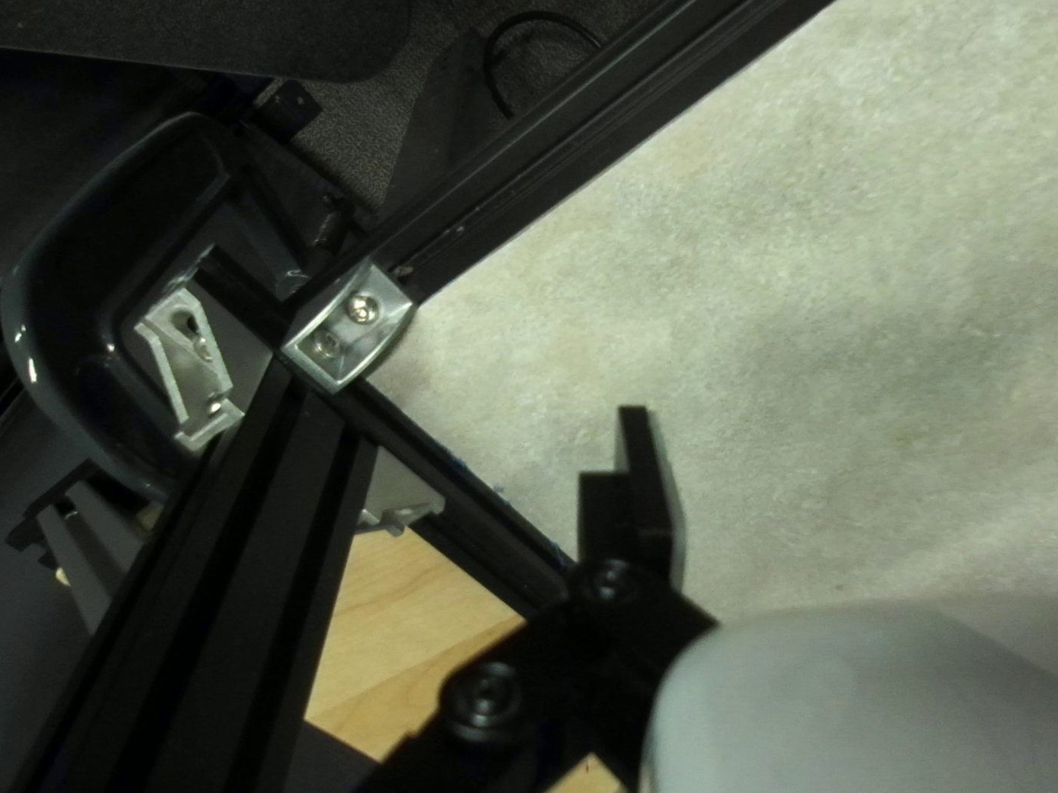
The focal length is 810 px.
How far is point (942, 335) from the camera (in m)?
0.239
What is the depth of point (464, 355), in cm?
24.2
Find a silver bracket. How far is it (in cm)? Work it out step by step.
Pixel: (349, 324)
Edges: (303, 370), (392, 281)
Apparent size = √((392 − 303)² + (370 − 281)²) = 126 px
Physical size ≈ 3.4 cm
Distance = focal length × physical size / apparent size = 810 × 3.4 / 126 = 21.9 cm
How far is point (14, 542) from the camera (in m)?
0.283
